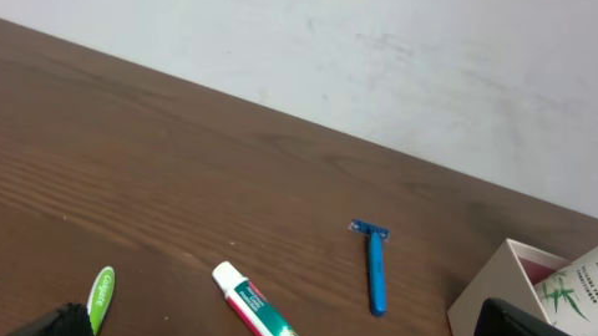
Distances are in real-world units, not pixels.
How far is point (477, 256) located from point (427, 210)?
3.14 inches

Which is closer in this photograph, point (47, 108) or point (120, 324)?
point (120, 324)

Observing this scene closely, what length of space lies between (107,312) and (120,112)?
0.28 metres

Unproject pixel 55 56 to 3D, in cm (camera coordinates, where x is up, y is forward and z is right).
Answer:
(15.2, 53.2, -33.1)

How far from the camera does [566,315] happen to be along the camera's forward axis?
271mm

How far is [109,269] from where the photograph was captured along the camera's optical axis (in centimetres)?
27.2

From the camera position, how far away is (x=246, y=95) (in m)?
0.61

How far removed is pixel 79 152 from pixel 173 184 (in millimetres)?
97

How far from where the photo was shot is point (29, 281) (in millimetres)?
252

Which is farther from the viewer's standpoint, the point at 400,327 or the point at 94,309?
the point at 400,327

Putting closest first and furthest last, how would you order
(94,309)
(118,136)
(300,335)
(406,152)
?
(94,309), (300,335), (118,136), (406,152)

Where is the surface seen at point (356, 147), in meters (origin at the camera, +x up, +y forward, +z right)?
(0.029, 0.598, 0.083)

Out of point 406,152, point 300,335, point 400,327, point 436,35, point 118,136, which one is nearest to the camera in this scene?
point 300,335

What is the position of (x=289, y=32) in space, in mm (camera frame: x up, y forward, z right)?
(186, 563, -14)

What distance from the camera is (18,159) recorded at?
1.127 feet

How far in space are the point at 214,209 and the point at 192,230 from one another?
0.04 m

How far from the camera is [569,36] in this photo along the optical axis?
1.761 ft

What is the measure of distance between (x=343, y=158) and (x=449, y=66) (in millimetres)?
193

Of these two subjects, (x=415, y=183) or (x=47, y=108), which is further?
(x=415, y=183)

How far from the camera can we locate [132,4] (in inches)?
22.02

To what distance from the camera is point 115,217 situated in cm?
32.6

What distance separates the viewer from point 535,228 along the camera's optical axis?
0.56m

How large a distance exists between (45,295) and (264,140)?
1.063 feet
